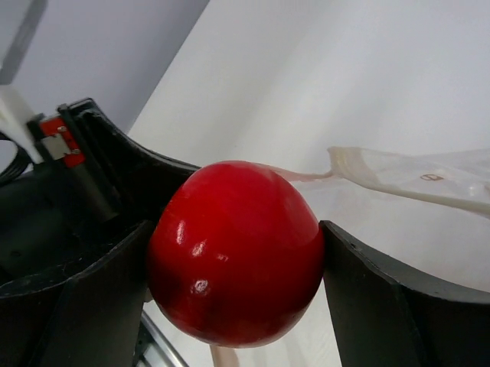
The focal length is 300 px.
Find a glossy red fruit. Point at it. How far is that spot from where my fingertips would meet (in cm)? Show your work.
Where the fingertips would meet: at (237, 226), depth: about 14.9 cm
Glossy red fruit: at (235, 258), depth: about 10.3 cm
Ahead = object depth - fingertip depth = 10.3 - 14.9 = -4.6 cm
Right of the fingertips: about 0.0 cm
Down from the fingertips: about 0.5 cm
Straight-line distance = sqrt(ahead^2 + right^2 + down^2) = sqrt((-4.6)^2 + 0.0^2 + 0.5^2) = 4.6 cm
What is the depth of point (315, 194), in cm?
39.6
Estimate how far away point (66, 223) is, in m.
0.125
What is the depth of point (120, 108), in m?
0.689
